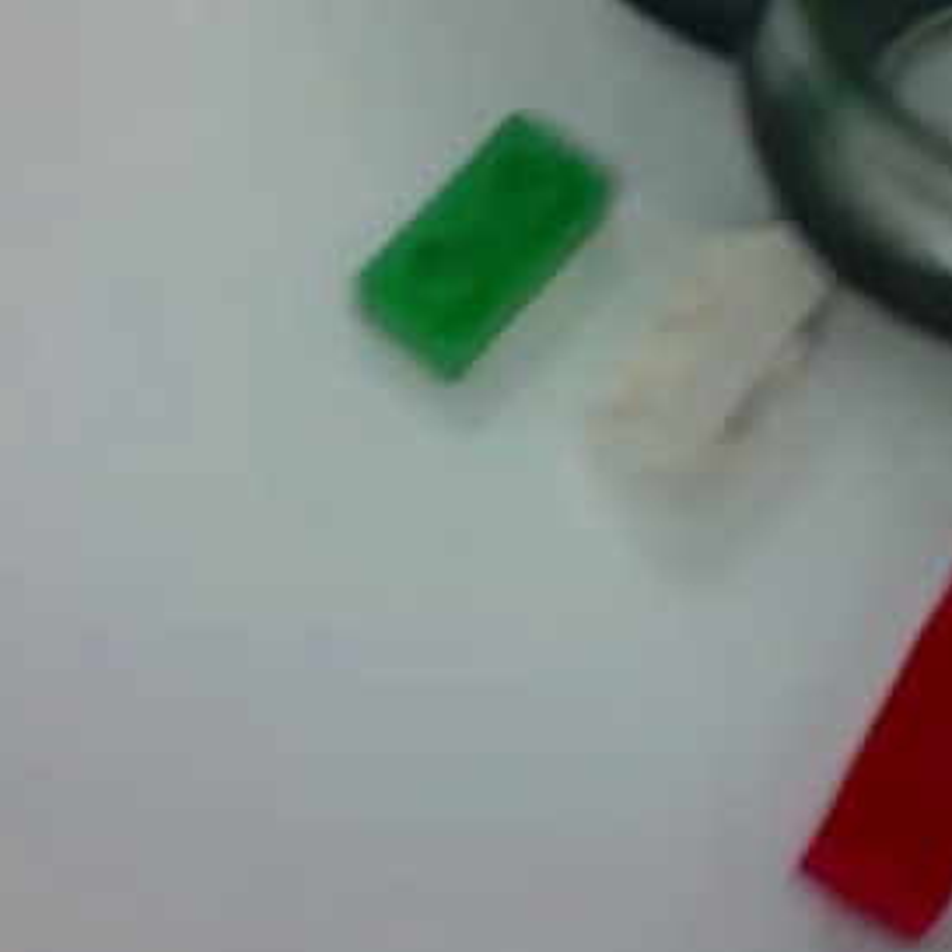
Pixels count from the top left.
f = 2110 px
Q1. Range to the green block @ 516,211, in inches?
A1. 10.3 in.

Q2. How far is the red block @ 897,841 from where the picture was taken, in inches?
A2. 9.3 in.

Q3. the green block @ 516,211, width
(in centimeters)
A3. 1.8 cm.

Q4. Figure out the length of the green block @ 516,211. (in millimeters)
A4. 33 mm.

